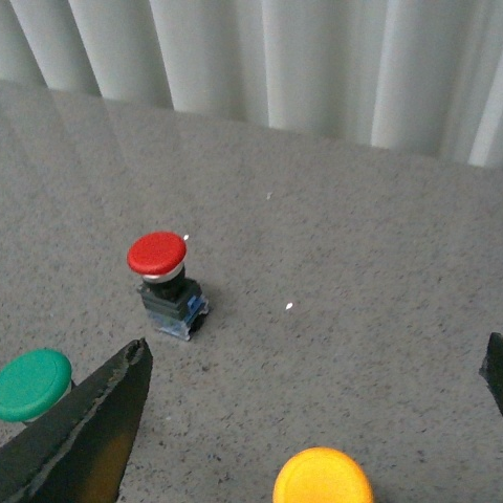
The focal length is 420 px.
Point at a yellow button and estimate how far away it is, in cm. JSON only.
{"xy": [319, 476], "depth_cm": 16.2}
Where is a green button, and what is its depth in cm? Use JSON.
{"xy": [30, 385], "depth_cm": 19.6}
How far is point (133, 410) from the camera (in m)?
0.089
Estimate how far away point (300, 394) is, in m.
0.271
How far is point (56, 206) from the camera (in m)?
0.433
